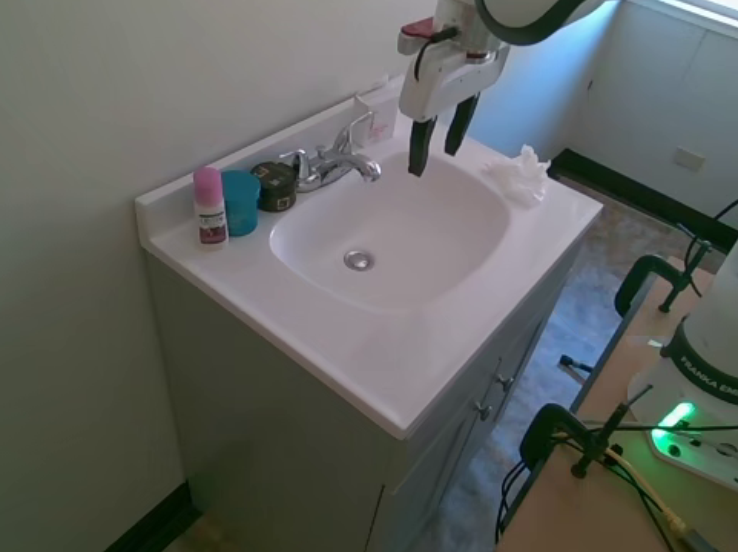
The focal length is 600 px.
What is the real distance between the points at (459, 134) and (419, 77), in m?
0.178
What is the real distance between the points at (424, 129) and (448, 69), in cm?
8.3
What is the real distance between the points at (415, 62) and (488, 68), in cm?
14.6
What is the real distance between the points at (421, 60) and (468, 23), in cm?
7.1
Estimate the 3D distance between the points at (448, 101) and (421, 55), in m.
0.091
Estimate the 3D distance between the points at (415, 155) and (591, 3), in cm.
27.3
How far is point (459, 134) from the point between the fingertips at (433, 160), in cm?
5.2
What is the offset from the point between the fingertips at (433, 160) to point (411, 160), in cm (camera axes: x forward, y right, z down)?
-4.1, -3.2, 0.7
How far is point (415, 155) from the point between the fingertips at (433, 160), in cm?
5.7
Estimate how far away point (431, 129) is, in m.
0.742
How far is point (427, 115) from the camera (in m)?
0.696
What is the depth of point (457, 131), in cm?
82.7
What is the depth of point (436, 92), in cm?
68.5
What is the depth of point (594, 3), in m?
0.598
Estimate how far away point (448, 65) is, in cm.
67.4
